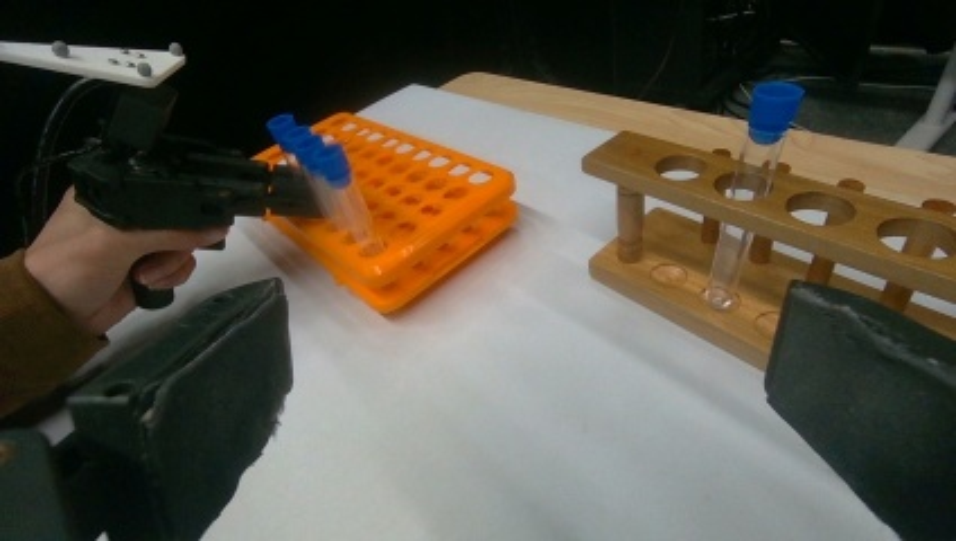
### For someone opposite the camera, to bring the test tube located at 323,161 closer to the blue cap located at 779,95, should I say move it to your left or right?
Left.

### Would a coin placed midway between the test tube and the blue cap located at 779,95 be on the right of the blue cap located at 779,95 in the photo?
No.

